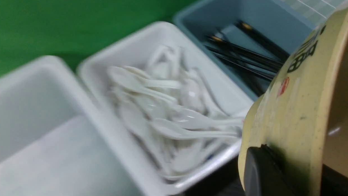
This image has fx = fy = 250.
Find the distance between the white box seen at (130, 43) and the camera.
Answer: The depth is 55.8 centimeters.
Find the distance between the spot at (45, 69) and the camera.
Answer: The depth is 48.2 centimeters.
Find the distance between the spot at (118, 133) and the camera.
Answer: The depth is 39.1 centimeters.
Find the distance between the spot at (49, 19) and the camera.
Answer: The depth is 49.4 centimeters.
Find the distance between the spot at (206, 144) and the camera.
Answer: The depth is 46.2 centimeters.
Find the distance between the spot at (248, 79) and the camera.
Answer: The depth is 58.9 centimeters.
